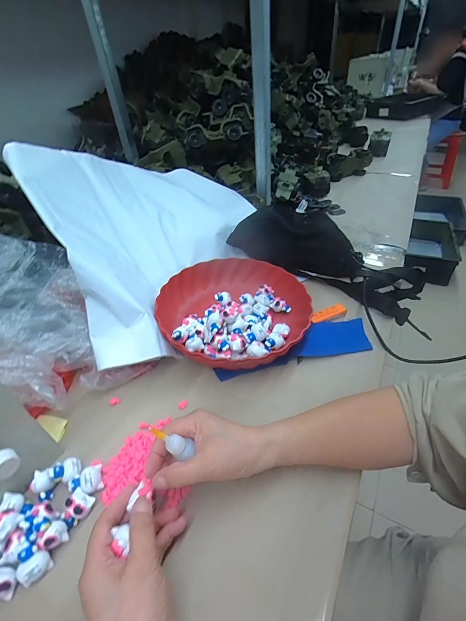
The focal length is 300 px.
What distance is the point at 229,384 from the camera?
42.3cm

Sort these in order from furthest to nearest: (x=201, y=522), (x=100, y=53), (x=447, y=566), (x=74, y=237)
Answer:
(x=100, y=53) > (x=74, y=237) > (x=201, y=522) > (x=447, y=566)

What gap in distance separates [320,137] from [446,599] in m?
1.10

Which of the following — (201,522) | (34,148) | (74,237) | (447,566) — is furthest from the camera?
(34,148)

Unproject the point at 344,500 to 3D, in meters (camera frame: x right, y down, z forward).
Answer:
(0.117, 0.200, 0.314)

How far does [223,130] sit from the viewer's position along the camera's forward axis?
0.88m

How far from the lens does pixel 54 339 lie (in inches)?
15.65

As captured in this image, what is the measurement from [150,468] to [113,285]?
0.831ft

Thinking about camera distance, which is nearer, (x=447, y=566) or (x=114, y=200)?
(x=447, y=566)

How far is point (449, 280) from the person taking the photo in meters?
1.82

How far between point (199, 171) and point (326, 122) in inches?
29.60

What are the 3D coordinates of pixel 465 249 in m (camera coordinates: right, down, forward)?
(1.658, -0.431, 2.121)

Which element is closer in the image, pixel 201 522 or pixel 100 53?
pixel 201 522

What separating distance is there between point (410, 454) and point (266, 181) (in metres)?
0.69

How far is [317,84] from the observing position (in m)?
1.25

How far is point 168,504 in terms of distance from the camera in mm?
311

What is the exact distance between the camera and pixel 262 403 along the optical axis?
0.40m

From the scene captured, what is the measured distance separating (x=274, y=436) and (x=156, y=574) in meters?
0.14

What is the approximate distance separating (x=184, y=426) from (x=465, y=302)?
208.7cm

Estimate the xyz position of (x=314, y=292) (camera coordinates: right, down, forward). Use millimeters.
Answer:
(157, -35, 574)

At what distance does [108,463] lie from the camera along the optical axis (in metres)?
0.35

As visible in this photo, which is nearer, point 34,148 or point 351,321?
point 351,321

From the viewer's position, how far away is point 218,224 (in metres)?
0.66
